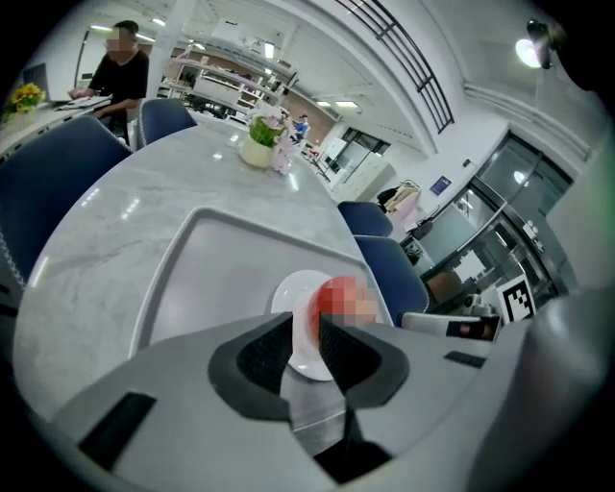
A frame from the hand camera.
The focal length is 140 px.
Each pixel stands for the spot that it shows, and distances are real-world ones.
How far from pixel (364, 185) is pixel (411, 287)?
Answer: I'd say 399 cm.
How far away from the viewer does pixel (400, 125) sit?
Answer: The depth is 262 cm.
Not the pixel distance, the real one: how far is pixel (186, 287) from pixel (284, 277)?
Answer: It comes to 13 cm.
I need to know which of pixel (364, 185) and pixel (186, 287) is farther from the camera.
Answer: Pixel (364, 185) is further.
